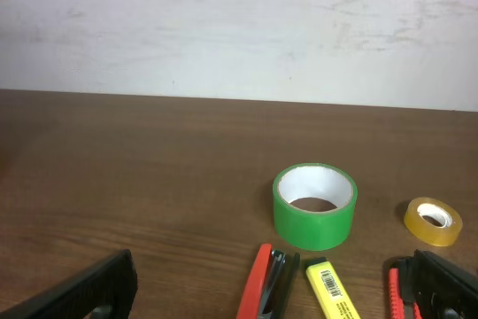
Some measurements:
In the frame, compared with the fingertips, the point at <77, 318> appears lower.
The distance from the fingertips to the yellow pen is 7 in.
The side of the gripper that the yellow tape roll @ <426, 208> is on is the right.
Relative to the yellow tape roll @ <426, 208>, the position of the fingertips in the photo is lower.
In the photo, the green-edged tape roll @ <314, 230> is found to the right of the gripper.
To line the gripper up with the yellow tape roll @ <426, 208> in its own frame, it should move 7 in right and 5 in down.
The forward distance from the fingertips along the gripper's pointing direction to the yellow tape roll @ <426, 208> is 8 in.
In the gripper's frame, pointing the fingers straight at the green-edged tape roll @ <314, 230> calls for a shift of 1 in right and 4 in down.
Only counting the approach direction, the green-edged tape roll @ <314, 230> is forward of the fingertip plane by 6 in.
